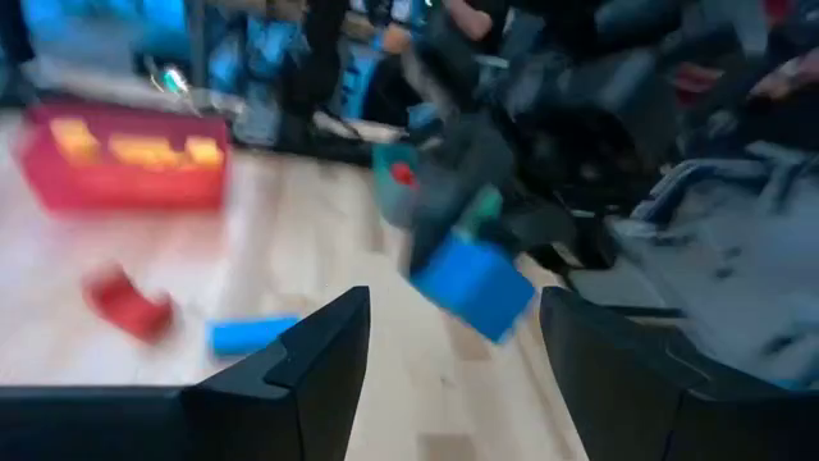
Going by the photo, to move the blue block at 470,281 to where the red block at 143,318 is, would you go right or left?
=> Left.
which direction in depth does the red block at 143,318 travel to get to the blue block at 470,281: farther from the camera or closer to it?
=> Closer.
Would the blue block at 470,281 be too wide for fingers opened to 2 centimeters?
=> Yes.
